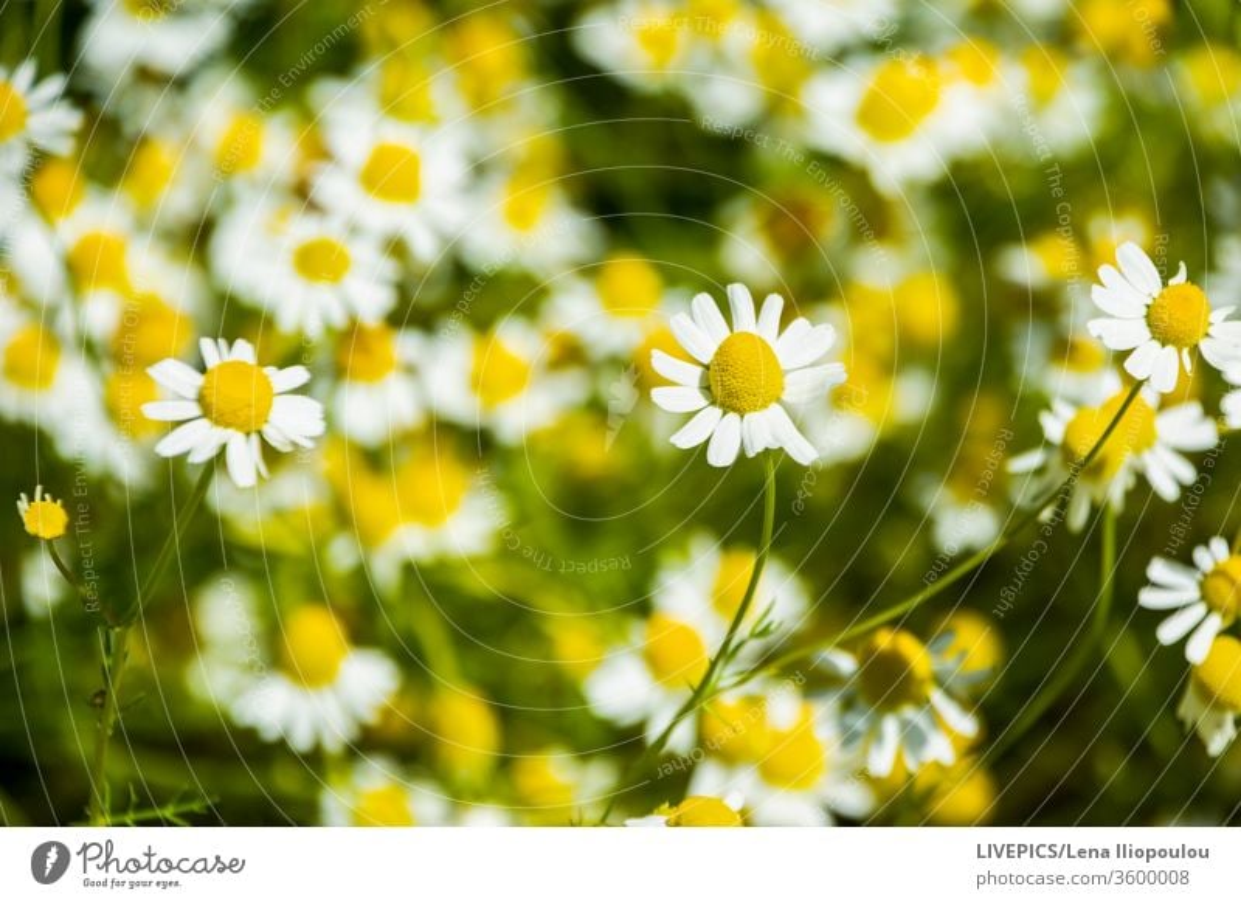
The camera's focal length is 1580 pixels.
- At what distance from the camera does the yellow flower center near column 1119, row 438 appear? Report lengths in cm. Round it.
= 17
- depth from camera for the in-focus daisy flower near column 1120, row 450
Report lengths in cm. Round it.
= 17
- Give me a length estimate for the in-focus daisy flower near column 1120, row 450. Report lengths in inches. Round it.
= 1
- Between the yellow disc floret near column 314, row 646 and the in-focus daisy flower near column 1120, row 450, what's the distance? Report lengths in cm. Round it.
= 9
